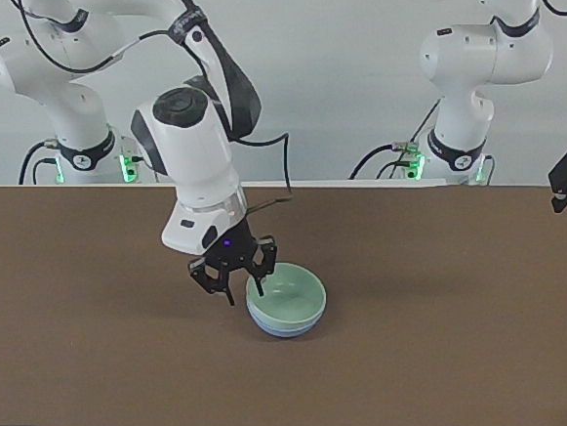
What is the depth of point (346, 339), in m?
1.037
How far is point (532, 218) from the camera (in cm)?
120.5
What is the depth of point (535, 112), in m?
1.894
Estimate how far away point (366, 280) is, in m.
1.110
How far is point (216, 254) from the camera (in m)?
0.857
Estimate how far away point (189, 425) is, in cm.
93.9
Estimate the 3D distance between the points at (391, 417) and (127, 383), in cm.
43.0
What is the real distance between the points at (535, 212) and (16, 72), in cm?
102.5
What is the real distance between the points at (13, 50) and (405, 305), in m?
0.832
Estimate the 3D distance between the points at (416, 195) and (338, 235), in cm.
20.6
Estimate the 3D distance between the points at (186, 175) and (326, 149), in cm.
130.2
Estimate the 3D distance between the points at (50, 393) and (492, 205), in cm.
91.4
